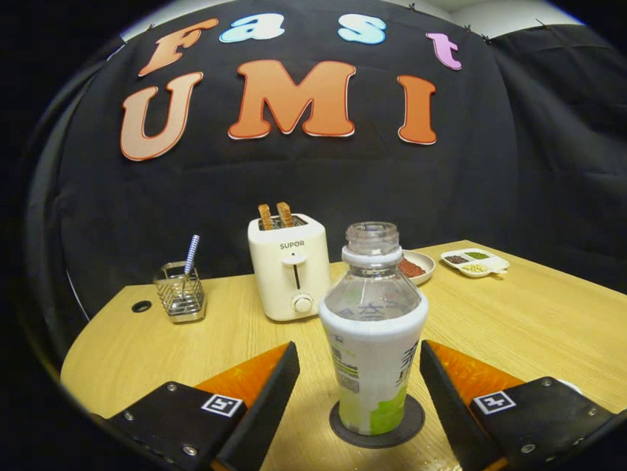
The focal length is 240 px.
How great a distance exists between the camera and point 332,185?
0.622 meters

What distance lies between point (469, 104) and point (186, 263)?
1.039m

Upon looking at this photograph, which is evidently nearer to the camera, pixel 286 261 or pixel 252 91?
pixel 286 261

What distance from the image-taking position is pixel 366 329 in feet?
0.314

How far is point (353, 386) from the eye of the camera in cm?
11.5

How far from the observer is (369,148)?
2.032 feet

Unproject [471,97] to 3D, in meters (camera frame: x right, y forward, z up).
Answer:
(0.555, 0.636, 0.621)

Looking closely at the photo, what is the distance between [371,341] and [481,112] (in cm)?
101.7

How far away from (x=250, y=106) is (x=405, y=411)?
73.0 cm

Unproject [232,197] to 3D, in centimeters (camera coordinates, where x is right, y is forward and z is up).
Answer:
(-20.8, 58.6, 10.9)

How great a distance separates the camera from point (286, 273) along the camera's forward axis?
13.67 inches

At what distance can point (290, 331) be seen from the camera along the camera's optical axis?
1.098 feet

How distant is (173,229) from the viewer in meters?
0.578

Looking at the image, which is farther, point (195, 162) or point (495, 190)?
point (495, 190)

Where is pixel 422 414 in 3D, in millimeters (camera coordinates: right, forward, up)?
(84, 140, -181)

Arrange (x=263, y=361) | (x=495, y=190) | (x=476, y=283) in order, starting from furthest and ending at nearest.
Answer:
(x=495, y=190) > (x=476, y=283) > (x=263, y=361)

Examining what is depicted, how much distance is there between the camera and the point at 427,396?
171mm

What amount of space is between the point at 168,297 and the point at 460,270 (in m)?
0.583

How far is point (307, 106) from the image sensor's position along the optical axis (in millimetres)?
566

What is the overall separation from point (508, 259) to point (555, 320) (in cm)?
29.8

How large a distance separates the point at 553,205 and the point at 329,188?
85.8 cm

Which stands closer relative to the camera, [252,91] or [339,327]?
[339,327]

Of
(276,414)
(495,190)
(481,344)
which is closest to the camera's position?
(276,414)
